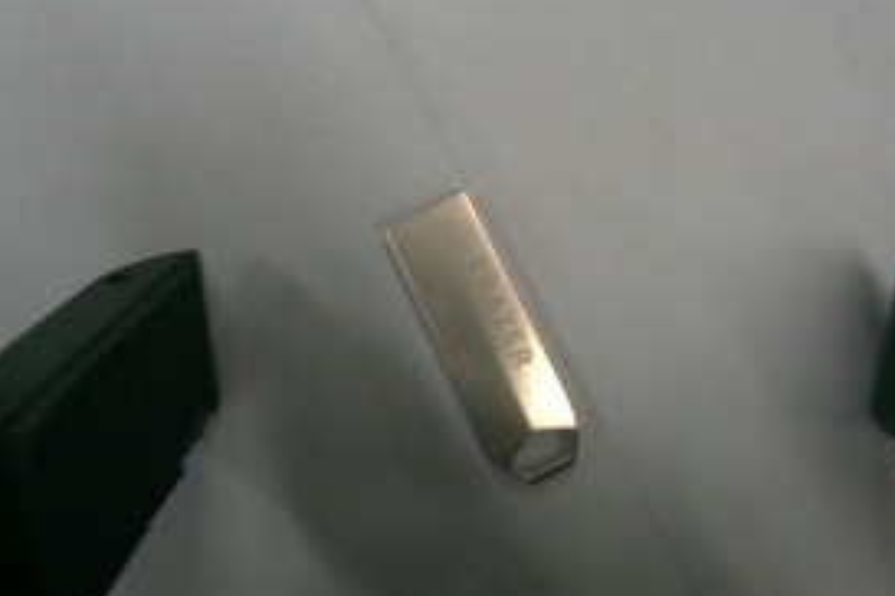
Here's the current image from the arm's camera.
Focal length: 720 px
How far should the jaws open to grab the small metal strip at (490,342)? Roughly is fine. 13mm
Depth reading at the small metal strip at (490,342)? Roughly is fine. 96mm
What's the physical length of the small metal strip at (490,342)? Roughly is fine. 39mm
